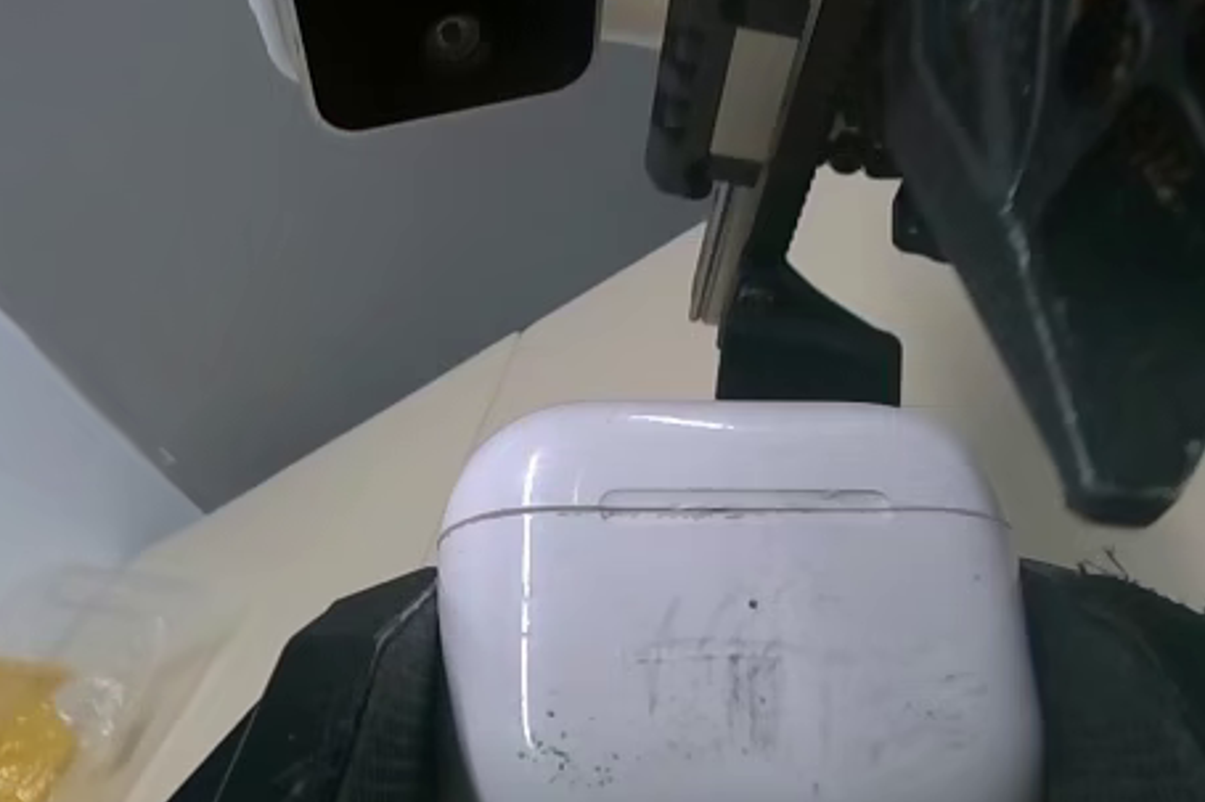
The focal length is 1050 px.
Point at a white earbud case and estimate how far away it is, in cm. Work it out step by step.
Position in the image: (745, 670)
Endpoints: (443, 660), (1028, 647)
Size in the image = sqrt((1028 - 443)**2 + (660 - 647)**2) = 585 px
Physical size ~ 4.9 cm
Depth = focal length * physical size / size in the image = 1050 * 4.9 / 585 = 8.8 cm
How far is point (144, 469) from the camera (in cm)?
85.2
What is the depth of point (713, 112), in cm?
12.7
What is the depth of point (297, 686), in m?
0.075
